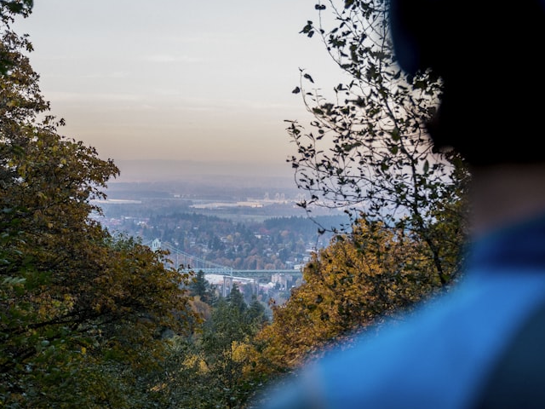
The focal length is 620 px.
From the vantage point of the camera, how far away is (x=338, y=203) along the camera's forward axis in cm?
684

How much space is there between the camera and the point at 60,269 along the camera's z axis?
14.0m

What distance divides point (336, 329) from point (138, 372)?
56.5ft

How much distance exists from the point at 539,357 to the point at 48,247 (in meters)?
14.3

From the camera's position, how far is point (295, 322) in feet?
84.4

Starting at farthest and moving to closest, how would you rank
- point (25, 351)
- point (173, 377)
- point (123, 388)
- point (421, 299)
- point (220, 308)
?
point (220, 308) > point (173, 377) > point (123, 388) > point (25, 351) > point (421, 299)

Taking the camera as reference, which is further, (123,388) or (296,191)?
(123,388)

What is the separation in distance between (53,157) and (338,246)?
8313 millimetres

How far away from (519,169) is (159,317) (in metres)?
16.5

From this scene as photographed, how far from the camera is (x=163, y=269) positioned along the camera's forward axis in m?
16.6

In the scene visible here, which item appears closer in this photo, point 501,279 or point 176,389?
point 501,279

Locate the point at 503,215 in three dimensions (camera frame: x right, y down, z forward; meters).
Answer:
(0.23, 0.01, 0.62)

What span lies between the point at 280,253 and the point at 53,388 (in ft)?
192

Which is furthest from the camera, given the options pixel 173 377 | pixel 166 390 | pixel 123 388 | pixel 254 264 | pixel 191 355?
pixel 254 264

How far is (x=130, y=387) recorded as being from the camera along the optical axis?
19.2 meters

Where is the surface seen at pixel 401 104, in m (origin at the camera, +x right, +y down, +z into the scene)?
(1.24, -0.96, 5.95)

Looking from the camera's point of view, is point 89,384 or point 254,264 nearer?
point 89,384

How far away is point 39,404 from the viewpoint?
8582 mm

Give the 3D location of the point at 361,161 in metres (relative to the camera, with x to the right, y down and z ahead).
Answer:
(0.93, -0.45, 6.52)

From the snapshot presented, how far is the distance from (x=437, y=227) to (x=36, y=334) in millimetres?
4698

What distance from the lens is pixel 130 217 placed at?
2803 inches

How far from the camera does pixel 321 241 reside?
22.5 feet

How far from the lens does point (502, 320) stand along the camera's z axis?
0.56 meters
